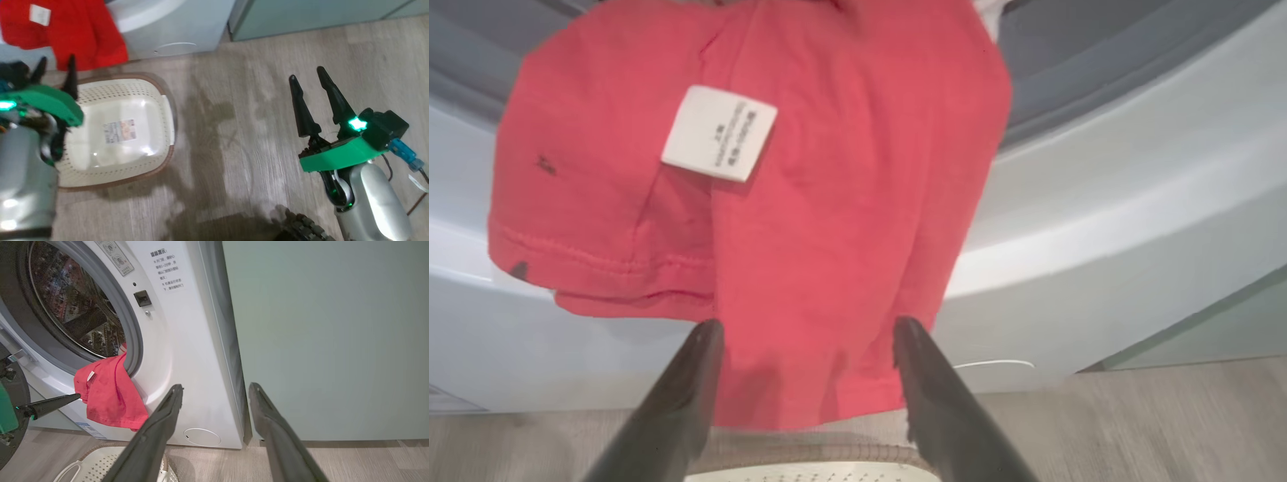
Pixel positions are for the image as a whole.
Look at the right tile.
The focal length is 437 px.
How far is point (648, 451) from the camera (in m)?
0.074
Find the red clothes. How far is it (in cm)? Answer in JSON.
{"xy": [788, 194], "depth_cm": 14.8}
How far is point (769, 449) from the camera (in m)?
0.295
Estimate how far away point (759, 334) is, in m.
0.161
